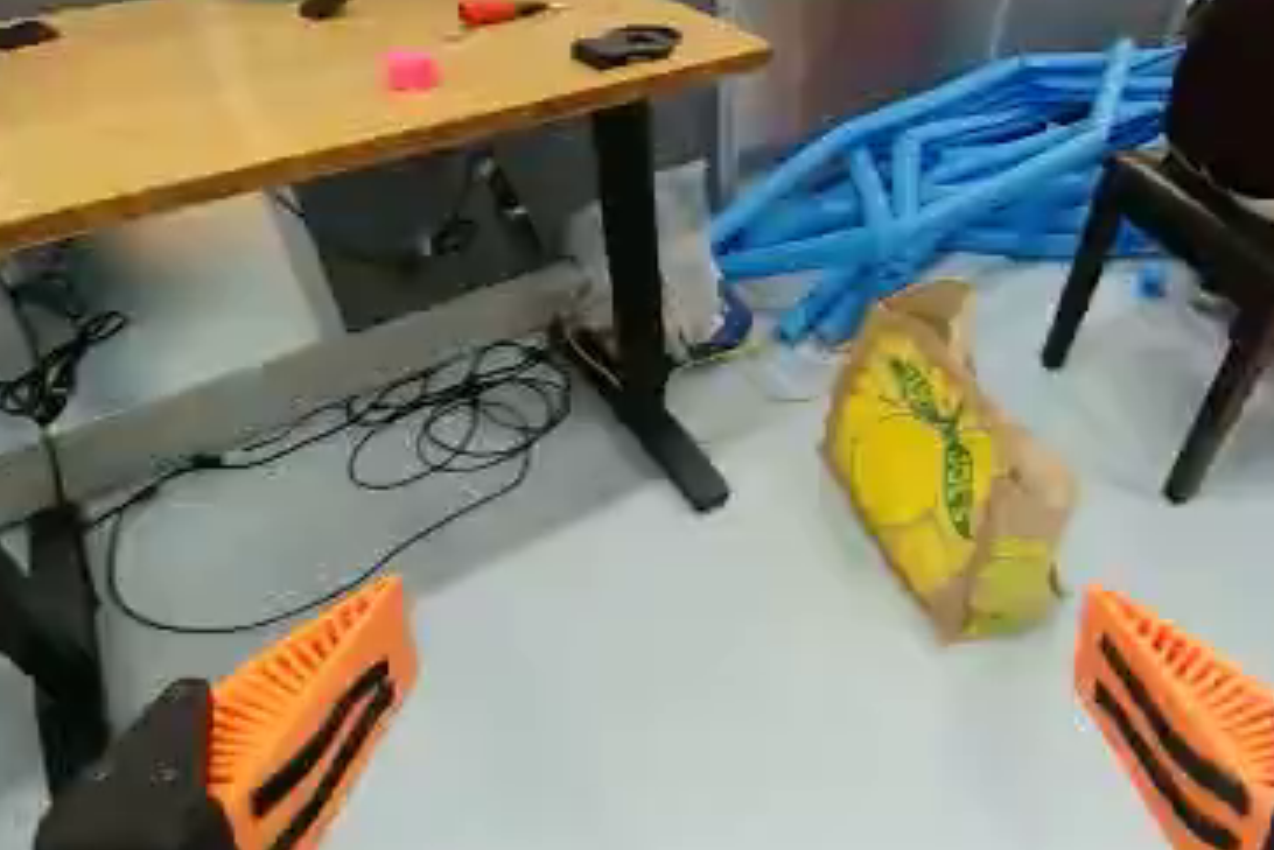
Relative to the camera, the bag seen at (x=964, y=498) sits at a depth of 45.7 in.
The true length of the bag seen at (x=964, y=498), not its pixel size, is 19.5 in.
